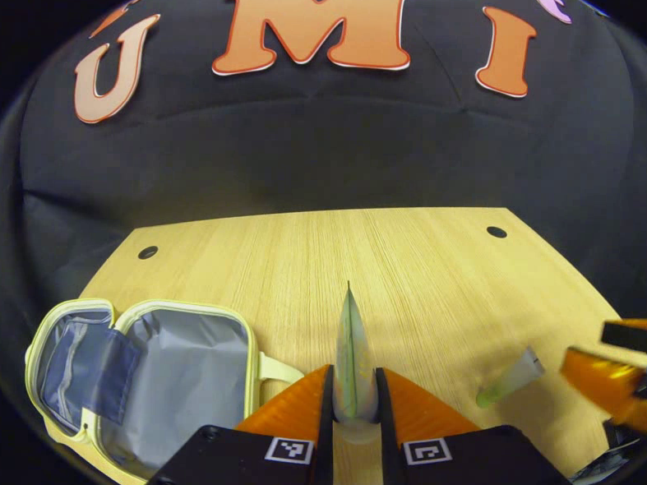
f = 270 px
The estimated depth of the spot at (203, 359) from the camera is 0.310 meters.
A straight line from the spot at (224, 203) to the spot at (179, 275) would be 0.236 meters long.
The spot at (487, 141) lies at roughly 0.507 meters from the camera.
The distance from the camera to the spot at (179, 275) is 0.489 meters.
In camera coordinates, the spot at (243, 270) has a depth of 0.490 meters.
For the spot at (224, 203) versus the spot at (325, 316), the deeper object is the spot at (224, 203).
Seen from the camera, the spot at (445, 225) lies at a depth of 0.591 meters.
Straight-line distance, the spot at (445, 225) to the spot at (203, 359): 0.597 meters.
